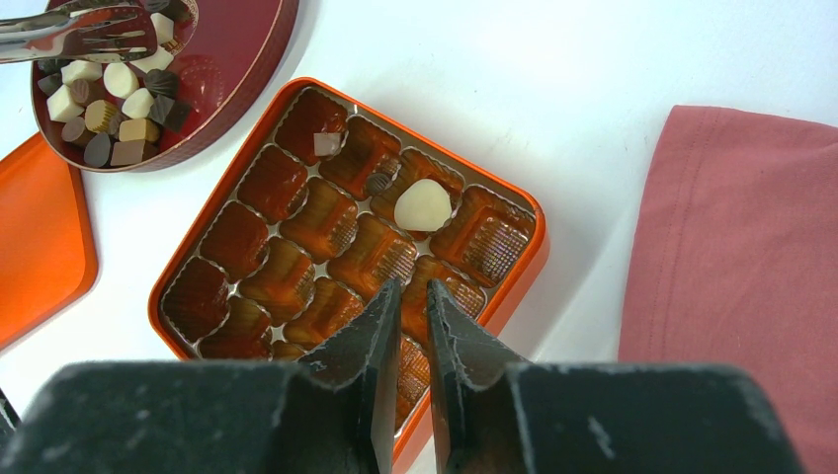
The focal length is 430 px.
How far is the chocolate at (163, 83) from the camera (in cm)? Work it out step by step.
Physical span: about 2.8 cm
Edge pixels: (144, 81), (177, 85)
Apparent span = sqrt((177 - 144)^2 + (85 - 81)^2) = 33 px
Distance from the camera = focal length * physical span / apparent span = 430 * 2.8 / 33 = 36.5 cm
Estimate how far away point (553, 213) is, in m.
0.26
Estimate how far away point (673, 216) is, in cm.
23.2
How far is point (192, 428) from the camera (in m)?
0.03
